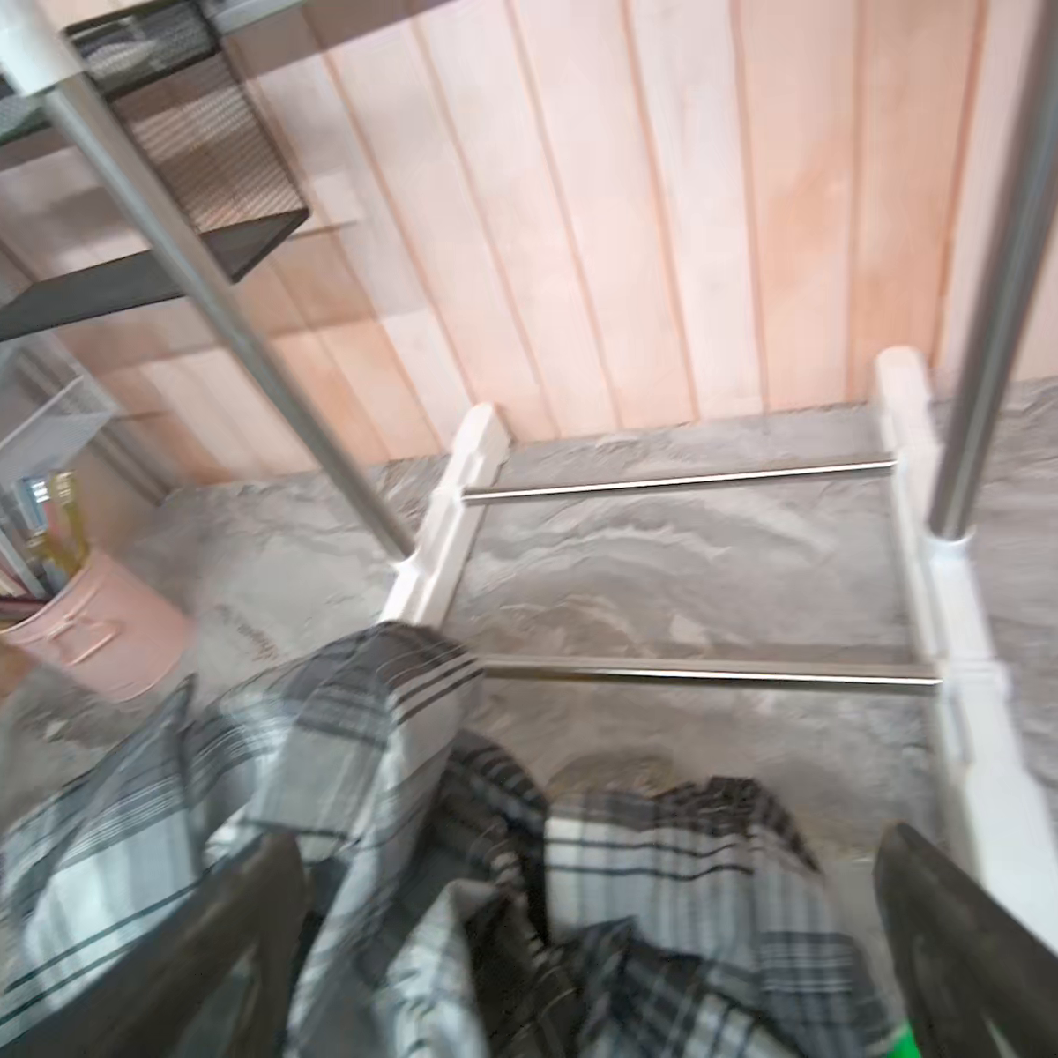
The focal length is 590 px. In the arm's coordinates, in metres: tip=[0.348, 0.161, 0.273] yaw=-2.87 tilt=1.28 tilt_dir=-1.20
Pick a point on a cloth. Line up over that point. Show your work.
Cloth: at (347, 733)
Where the gripper would land: (729, 1023)
Gap right in the picture ≈ -0.114 m
Gap up in the picture ≈ 0.070 m
Picture right, in the arm's axes = (cos(yaw), sin(yaw)) = (cos(-2.87), sin(-2.87)) = (-0.963, -0.268)
Picture up, in the arm's axes = (-sin(yaw), cos(yaw)) = (0.268, -0.963)
Move = gap right × picture right + gap up × picture up = -0.114 × (-0.963, -0.268) + 0.070 × (0.268, -0.963) = (0.129, -0.037) m
Goal = tip + move = (0.348, 0.161) + (0.129, -0.037) = (0.477, 0.124) m
Distance to move = √(0.129² + (-0.037)²) = 0.134 m
Lined up already (within 0.02 m)? 0.134 ≥ 0.02, so no
